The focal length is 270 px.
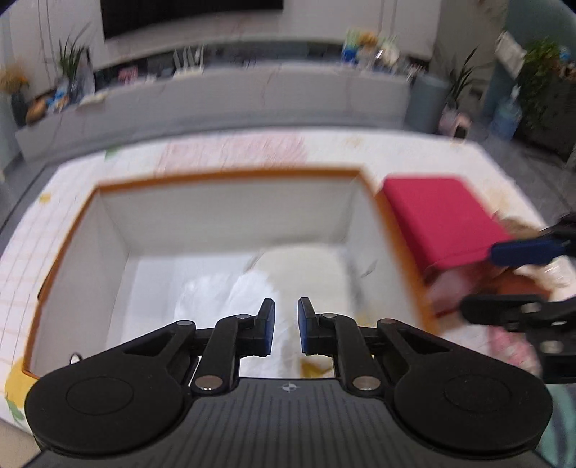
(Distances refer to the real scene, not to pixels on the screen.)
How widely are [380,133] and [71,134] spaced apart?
213.2 cm

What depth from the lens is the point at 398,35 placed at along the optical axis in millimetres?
1389

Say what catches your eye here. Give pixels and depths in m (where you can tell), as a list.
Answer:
- orange-rimmed box (223, 178): 0.275 m
- white crumpled cloth (215, 298)
- round cream cushion (306, 273): 0.310 m
- red box (439, 216): 0.233 m

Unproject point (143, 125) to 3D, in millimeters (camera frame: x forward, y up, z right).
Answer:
(1540, 810, -1008)

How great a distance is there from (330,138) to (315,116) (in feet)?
4.000

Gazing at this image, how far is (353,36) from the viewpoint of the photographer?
4.603ft

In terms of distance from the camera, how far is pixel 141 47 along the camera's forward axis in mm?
1288

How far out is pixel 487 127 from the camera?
74.34 inches

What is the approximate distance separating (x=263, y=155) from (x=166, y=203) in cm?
26.7

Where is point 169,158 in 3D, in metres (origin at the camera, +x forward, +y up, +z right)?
(0.501, 0.173, -0.248)

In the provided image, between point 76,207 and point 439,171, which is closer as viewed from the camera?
point 76,207

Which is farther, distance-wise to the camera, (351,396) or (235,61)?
(235,61)

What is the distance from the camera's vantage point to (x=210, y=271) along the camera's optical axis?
1.058 feet

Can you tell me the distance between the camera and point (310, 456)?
0.041m

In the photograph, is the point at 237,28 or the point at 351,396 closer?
the point at 351,396

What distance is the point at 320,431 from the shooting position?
1.85 inches

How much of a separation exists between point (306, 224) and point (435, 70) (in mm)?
2176

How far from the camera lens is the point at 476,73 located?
5.055ft
